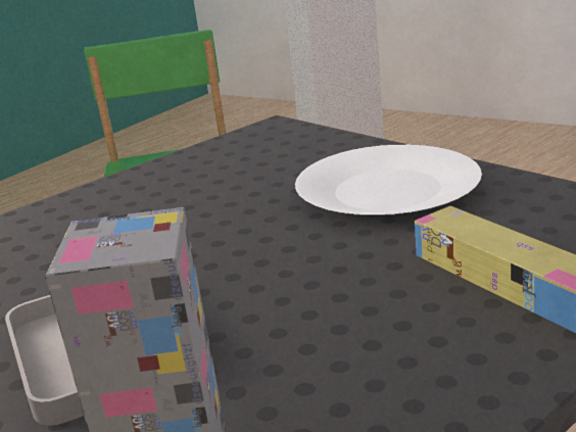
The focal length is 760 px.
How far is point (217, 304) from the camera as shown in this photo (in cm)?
71.1

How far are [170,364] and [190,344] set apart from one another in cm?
1.7

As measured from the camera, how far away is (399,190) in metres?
0.899

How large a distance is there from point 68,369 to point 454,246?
357 mm

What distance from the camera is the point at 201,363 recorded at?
0.453 m

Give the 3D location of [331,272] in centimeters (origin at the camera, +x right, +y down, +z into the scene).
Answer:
(4.2, 5.5, 74.4)

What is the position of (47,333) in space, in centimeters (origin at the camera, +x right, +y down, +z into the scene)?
(-21.9, 10.7, 69.2)

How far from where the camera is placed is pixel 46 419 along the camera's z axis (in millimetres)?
571

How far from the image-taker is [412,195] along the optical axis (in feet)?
2.891

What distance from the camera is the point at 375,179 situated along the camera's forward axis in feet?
3.082

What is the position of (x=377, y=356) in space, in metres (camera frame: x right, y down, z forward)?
(0.071, 0.113, 0.607)

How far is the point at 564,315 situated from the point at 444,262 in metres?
0.137

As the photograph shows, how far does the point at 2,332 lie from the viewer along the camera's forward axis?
0.709 m

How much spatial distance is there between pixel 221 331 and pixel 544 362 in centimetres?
27.0

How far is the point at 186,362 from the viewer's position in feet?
1.404

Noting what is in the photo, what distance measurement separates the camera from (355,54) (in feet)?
8.433

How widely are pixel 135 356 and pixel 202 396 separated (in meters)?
0.046
